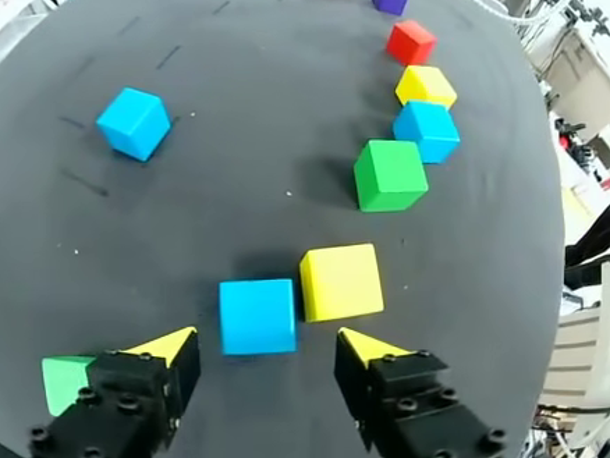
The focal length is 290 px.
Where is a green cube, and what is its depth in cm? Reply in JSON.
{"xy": [66, 380], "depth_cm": 9.6}
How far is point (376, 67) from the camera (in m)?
0.205
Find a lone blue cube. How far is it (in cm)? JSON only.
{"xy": [135, 123], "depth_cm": 14.5}
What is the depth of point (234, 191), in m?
0.162
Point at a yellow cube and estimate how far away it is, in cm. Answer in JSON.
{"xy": [340, 280], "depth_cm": 11.7}
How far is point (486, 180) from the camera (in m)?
0.172
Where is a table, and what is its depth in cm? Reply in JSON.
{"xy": [227, 49], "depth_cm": 20.7}
